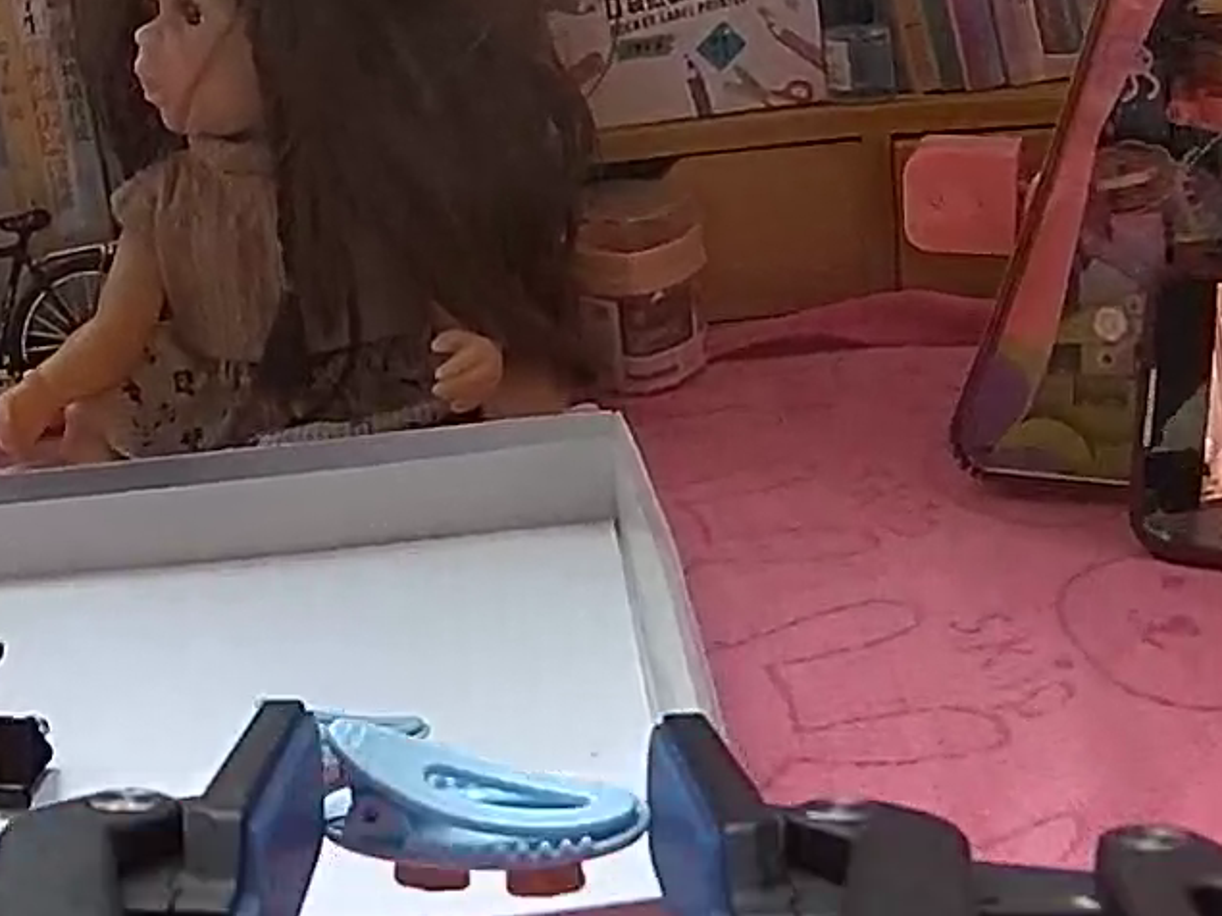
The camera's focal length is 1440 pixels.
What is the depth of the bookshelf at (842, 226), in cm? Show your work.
Actual size ≈ 8.0 cm
Endpoints: (830, 105), (850, 296)
Apparent size = √((850 - 830)² + (296 - 105)²) = 192 px
Distance from the camera = focal length · actual size / apparent size = 1440 · 8.0 / 192 = 60.0 cm
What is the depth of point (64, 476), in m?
0.436
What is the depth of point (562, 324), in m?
0.503
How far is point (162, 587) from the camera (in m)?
0.425
